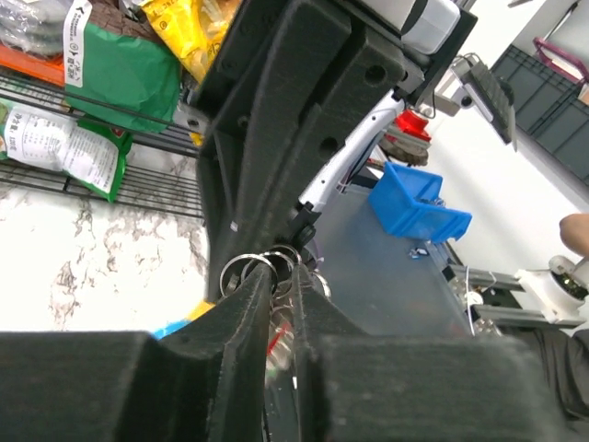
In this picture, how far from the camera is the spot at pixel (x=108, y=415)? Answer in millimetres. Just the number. 31
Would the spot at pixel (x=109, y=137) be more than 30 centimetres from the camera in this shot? yes
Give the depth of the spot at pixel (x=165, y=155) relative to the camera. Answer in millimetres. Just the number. 697
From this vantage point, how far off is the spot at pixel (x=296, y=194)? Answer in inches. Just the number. 5.9
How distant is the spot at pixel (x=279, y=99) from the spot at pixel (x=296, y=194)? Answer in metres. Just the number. 0.038
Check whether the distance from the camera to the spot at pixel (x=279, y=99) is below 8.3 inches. yes
